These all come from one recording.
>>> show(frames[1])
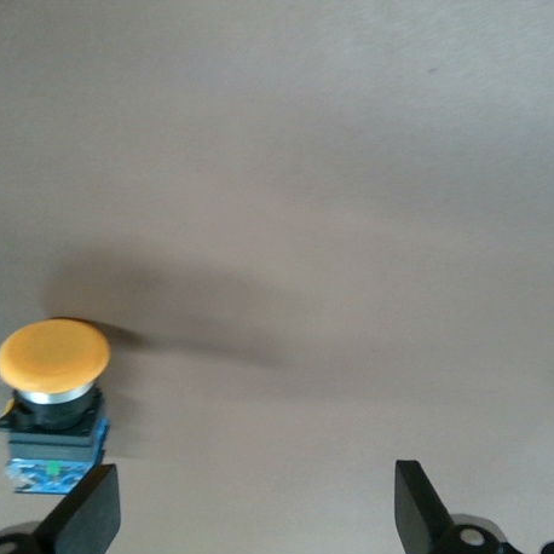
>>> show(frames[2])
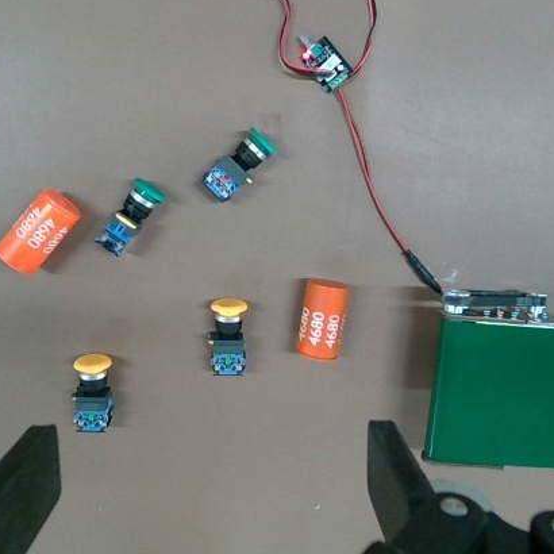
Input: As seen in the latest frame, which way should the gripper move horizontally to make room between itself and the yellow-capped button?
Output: right
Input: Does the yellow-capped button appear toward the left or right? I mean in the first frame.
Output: left
